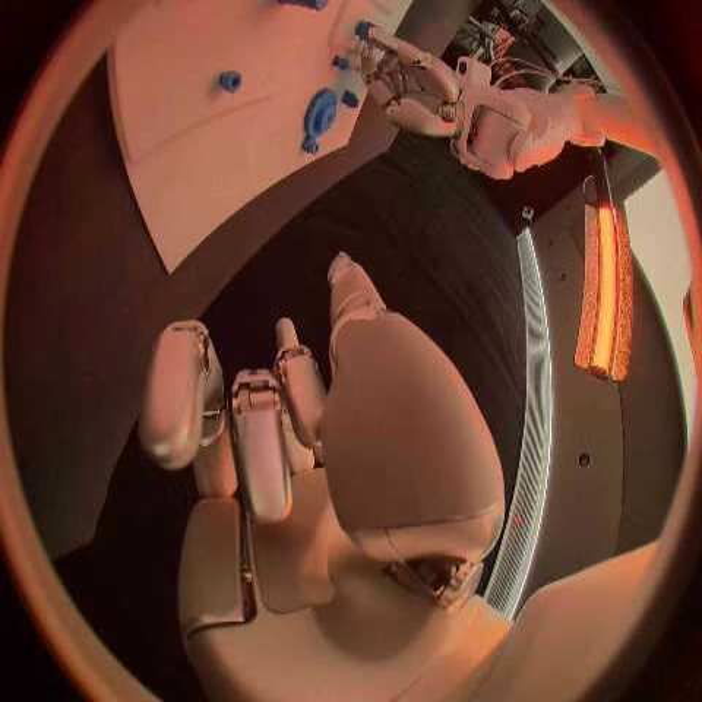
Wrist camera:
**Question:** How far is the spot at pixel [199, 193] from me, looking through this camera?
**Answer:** The depth is 137 millimetres.

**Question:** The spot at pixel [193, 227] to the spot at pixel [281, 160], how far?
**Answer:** roughly 141 millimetres

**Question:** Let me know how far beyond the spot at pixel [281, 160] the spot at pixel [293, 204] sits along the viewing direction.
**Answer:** 121 millimetres more distance.

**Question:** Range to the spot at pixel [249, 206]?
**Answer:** Around 227 millimetres.

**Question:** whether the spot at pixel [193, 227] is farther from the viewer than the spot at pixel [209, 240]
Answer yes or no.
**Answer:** no

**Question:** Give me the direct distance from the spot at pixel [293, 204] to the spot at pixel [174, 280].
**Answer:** Just about 249 millimetres.

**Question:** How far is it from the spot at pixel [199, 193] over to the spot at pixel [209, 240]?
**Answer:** Approximately 66 millimetres.

